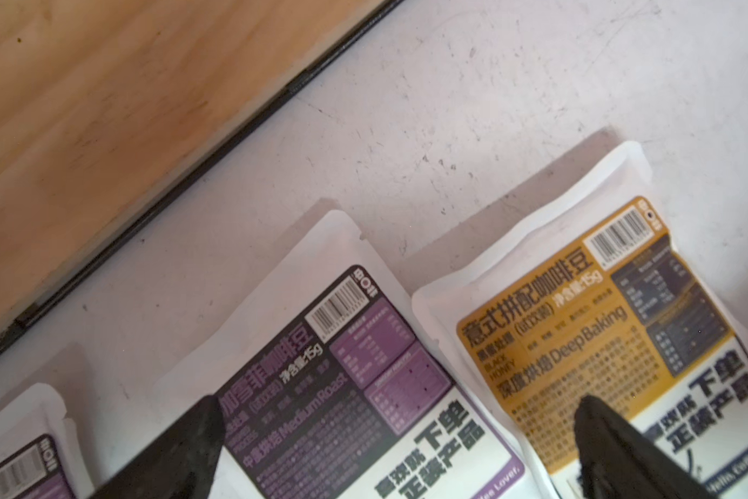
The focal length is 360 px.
Q: What is the fingertip distance to the orange bag at (622, 330)?
A: 3.4 in
